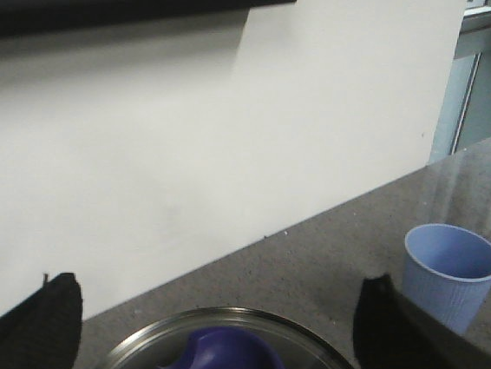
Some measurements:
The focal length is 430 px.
Q: Tell me whether the light blue ribbed cup is left or right of the end effector.
A: right
Q: How far forward must the end effector still travel before its fingertips come level with the light blue ribbed cup?
A: 276mm
